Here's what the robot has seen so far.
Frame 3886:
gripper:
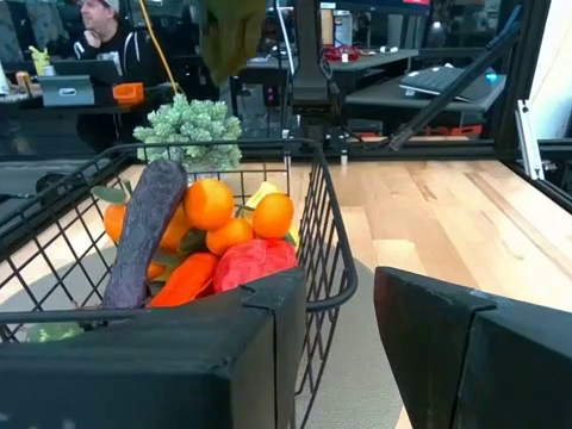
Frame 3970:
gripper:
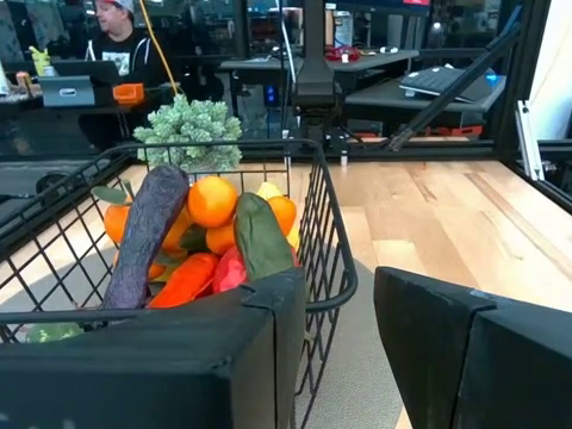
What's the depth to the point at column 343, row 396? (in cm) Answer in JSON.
{"value_cm": 27.4}

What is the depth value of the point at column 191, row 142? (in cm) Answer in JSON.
{"value_cm": 49.4}

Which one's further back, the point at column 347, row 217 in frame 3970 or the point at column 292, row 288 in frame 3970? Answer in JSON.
{"value": "point at column 347, row 217 in frame 3970"}

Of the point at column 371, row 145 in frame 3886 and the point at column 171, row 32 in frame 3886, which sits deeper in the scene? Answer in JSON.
{"value": "point at column 171, row 32 in frame 3886"}

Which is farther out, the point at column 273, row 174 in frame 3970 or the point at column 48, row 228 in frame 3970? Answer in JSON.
{"value": "point at column 273, row 174 in frame 3970"}

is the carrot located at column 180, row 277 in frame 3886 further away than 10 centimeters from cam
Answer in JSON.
{"value": true}

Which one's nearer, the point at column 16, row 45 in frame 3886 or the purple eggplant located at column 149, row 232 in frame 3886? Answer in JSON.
{"value": "purple eggplant located at column 149, row 232 in frame 3886"}

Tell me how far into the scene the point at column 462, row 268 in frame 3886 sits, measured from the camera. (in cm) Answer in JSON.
{"value_cm": 40.8}

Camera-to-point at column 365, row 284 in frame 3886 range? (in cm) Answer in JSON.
{"value_cm": 39.3}

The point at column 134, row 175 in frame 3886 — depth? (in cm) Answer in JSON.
{"value_cm": 68.5}

